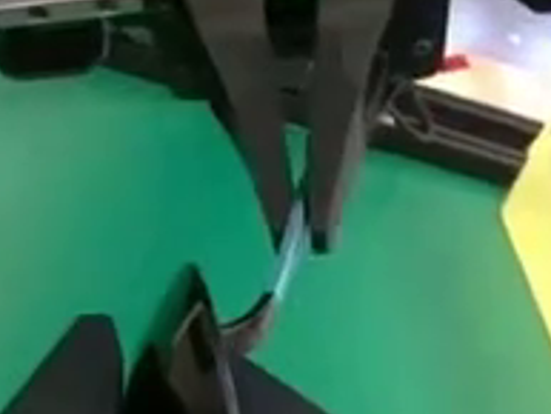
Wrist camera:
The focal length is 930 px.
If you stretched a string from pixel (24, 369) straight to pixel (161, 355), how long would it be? Roughly 32.6 centimeters
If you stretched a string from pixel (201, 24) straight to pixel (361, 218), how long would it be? Roughly 37.5 centimeters
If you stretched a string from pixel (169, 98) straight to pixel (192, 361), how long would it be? Roughly 52.9 centimeters
